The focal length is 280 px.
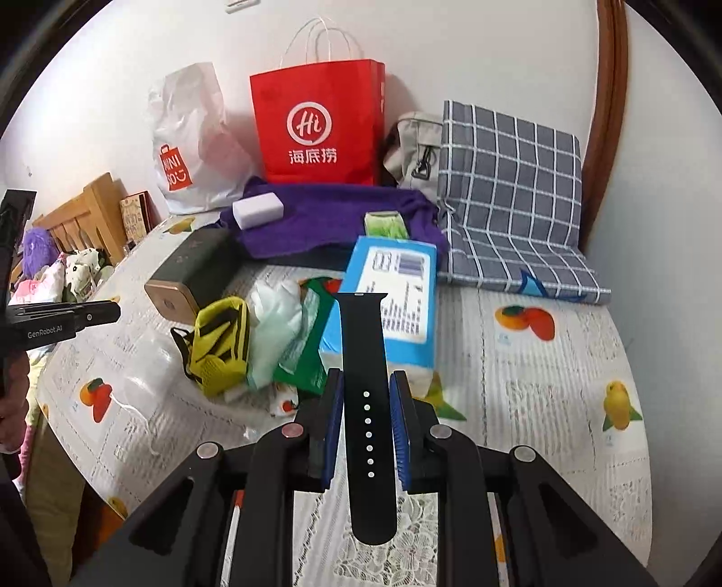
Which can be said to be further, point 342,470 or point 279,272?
point 279,272

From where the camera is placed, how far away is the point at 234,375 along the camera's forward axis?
0.714 ft

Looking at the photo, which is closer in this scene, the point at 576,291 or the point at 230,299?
the point at 230,299

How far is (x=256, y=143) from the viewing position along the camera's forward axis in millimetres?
533

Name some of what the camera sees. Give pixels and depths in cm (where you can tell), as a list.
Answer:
- black watch strap (365, 361): 12.1 cm
- clear plastic bag (144, 370)

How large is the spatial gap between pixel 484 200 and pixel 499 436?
33.7cm

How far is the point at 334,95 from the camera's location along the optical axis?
1.202ft

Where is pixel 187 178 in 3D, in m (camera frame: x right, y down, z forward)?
(-0.354, -0.253, 0.418)

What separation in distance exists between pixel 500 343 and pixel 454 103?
36.1 cm

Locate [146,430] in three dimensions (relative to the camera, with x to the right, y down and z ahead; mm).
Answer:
(-224, 125, 195)

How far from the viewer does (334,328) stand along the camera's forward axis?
0.22 m

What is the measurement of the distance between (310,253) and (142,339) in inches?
10.07

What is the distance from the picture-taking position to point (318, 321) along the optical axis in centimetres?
26.7

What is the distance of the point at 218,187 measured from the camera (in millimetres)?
462

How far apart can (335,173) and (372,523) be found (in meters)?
0.51

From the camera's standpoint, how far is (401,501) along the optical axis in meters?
0.17

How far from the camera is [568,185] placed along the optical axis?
1.147 feet
